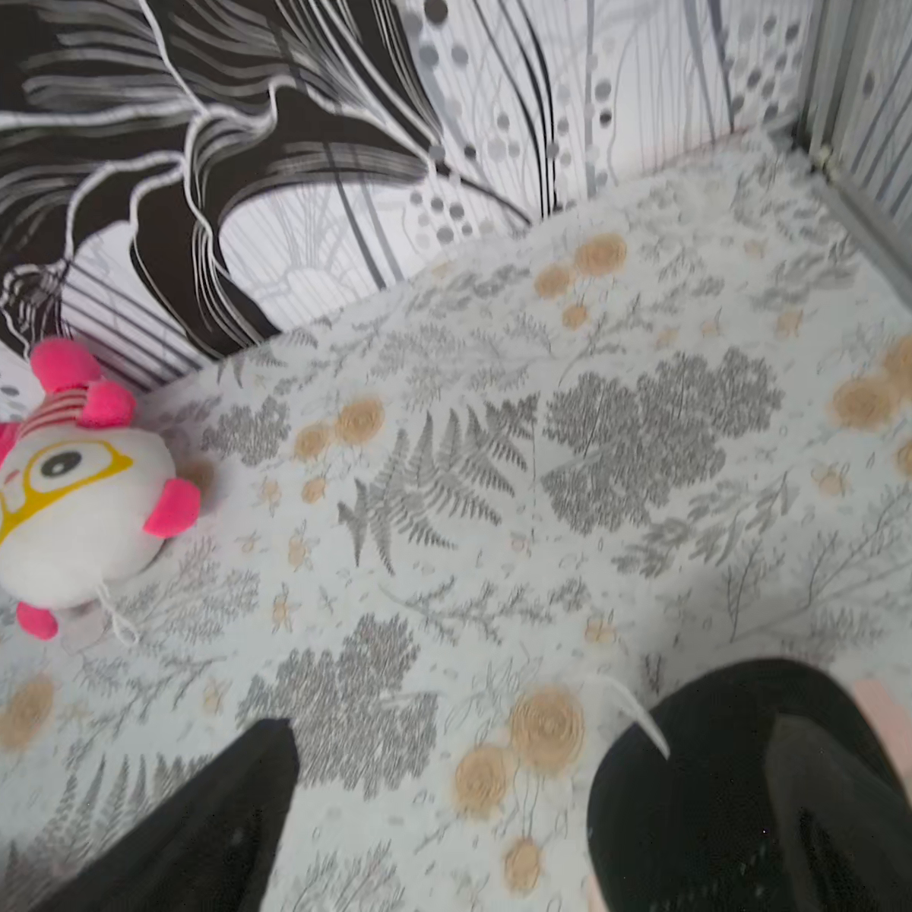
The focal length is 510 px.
Q1. How far should the end effector advance along its axis to be level with the doll at [701, 774]? Measure in cm. Answer in JSON.
A1. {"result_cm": 4.1}

Q2. what's the side-to-side gap from the fingers to the doll at [701, 774]
Measure in cm. Answer in JSON. Count left as positive.
A2. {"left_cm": -5.3}

Q3. What vertical offset, in the gripper frame, lies between the doll at [701, 774] and the gripper's approach axis? Measure in cm. Answer in JSON. Use signs: + is up.
A3. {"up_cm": -7.0}

